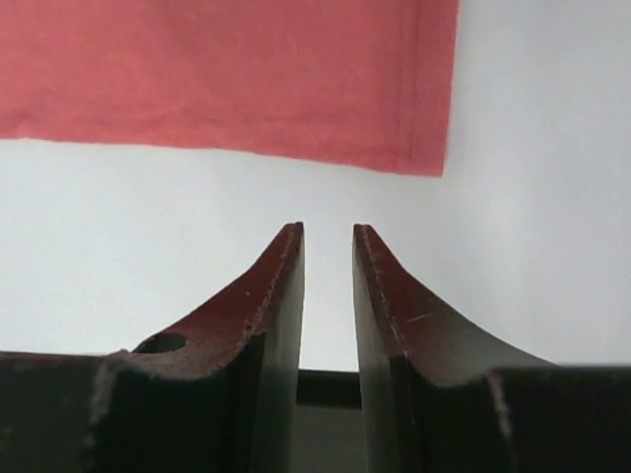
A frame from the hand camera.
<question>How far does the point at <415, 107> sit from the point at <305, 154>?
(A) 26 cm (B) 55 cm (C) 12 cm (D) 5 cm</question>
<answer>(D) 5 cm</answer>
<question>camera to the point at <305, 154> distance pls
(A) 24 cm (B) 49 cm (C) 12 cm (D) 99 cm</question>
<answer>(A) 24 cm</answer>
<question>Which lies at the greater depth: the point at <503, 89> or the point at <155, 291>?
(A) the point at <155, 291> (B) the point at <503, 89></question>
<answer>(A) the point at <155, 291></answer>
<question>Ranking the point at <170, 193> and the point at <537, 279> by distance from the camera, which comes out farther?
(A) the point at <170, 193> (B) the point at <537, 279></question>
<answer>(A) the point at <170, 193></answer>
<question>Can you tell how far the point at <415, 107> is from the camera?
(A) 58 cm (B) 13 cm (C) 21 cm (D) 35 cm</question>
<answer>(C) 21 cm</answer>
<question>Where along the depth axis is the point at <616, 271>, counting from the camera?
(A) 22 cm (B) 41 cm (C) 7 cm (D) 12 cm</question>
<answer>(A) 22 cm</answer>
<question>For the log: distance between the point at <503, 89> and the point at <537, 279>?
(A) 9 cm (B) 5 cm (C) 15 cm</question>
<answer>(A) 9 cm</answer>
